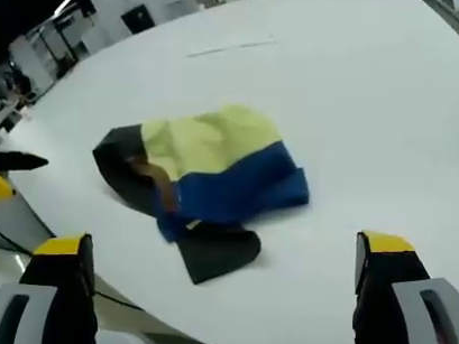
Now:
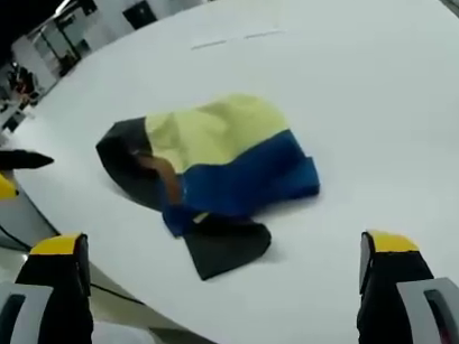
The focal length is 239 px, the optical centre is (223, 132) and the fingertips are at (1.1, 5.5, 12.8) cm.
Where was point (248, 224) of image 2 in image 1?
[239, 231]
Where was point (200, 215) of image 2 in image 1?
[193, 222]
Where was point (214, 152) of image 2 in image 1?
[209, 162]
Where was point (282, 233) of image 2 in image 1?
[272, 240]
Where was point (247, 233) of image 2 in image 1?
[238, 240]
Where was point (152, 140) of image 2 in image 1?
[147, 148]
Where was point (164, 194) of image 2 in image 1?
[159, 200]
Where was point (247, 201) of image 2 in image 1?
[239, 209]
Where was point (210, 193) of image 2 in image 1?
[203, 201]
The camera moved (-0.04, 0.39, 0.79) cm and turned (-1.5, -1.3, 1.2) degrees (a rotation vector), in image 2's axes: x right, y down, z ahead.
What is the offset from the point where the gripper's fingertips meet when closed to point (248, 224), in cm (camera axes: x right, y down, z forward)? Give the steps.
In image 1: (239, 231)
Lens distortion: small
Without the rotation = (239, 231) rotated by (1.5, 1.3, -1.2) degrees = (246, 224)
Parallax in x = 246 - 248 = -2 px, too small to triangulate
Estimated depth ~ 20.8 cm
Right of the camera ~ 2.4 cm
Down from the camera ~ 8.5 cm
Offset = (right, down, depth) - fingertips = (2.4, 8.5, 20.8) - (1.1, 5.5, 12.8) = (1.3, 3.0, 8.0) cm
Between the fingers? no
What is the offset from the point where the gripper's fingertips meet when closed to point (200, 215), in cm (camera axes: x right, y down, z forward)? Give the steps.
In image 1: (193, 222)
Lens distortion: small
Without the rotation = (193, 222) rotated by (1.5, 1.3, -1.2) degrees = (201, 215)
Parallax in x = 201 - 200 = 1 px, too small to triangulate
Estimated depth ~ 23.3 cm
Right of the camera ~ -2.3 cm
Down from the camera ~ 8.5 cm
Offset = (right, down, depth) - fingertips = (-2.3, 8.5, 23.3) - (1.1, 5.5, 12.8) = (-3.4, 3.0, 10.5) cm
Between the fingers? no
